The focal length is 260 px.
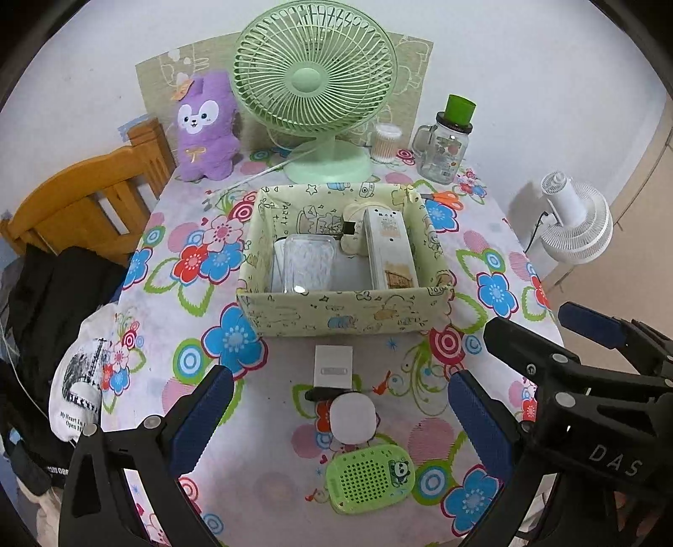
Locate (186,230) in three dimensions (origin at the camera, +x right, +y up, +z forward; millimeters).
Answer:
(-256, 105, 369)

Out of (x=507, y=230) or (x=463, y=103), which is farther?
(x=507, y=230)

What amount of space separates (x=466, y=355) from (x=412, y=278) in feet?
0.440

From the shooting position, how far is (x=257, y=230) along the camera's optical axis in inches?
9.99

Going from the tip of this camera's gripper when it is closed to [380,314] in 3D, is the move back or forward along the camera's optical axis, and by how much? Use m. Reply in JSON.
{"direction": "forward", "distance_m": 0.109}

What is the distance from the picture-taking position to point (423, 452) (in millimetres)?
235

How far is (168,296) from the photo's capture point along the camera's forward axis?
30.8 cm

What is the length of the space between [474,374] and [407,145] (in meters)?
0.519

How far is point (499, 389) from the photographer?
27.2 centimetres

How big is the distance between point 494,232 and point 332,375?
0.392 meters

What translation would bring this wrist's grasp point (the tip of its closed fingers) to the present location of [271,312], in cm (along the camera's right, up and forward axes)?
(-6.1, 1.8, 9.9)

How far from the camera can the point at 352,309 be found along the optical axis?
0.228 meters

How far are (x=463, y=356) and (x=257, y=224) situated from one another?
289mm

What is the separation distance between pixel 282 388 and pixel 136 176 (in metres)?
0.623

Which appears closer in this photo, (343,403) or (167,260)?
(343,403)

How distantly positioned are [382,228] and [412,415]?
21.3 cm

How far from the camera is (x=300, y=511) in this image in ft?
0.644

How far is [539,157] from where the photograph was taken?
0.532 meters

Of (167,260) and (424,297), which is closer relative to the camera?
(424,297)

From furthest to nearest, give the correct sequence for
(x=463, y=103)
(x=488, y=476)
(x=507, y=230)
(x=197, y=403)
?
(x=507, y=230) → (x=463, y=103) → (x=488, y=476) → (x=197, y=403)

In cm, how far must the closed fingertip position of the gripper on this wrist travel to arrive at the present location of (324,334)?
15.4

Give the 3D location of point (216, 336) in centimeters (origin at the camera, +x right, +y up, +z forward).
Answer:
(-14.9, -5.2, 28.6)

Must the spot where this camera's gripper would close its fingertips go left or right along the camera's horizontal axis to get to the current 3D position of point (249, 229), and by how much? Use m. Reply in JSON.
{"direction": "left", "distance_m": 0.091}

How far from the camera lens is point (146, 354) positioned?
0.263m

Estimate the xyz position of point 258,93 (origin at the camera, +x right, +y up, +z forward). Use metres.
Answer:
(-0.104, 0.257, 0.246)

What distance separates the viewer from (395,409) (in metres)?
0.260

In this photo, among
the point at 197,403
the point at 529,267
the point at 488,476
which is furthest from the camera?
the point at 529,267
